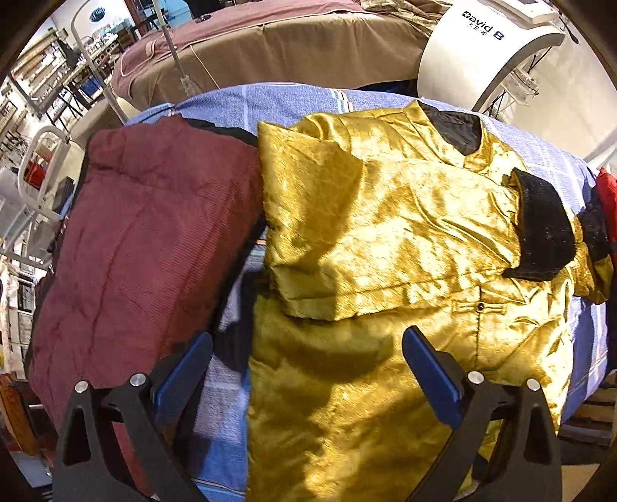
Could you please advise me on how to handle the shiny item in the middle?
Grip the fabric gently and lift it slowly so it doesn't snag or crease.
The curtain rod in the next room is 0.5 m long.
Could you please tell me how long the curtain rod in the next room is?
0.5 m
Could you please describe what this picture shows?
A shiny gold jacket with black trim lies partly folded beside a folded maroon padded item, with two black grippers with blue pads in front of them.
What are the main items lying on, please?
A blue checked cloth
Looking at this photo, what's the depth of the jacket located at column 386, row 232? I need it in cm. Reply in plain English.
The camera sees the jacket located at column 386, row 232 at a depth of 24cm.
